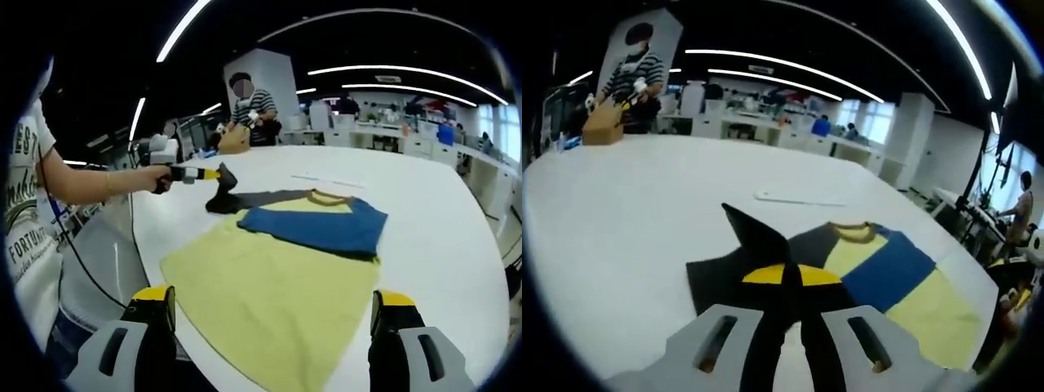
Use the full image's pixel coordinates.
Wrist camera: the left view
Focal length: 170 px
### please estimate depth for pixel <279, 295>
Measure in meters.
0.220 meters

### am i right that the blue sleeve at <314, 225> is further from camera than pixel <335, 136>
No

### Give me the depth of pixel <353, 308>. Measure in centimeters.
17.5 centimeters

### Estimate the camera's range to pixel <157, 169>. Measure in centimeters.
32.2 centimeters

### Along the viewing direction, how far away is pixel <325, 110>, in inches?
85.4 inches

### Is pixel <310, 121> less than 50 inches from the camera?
No

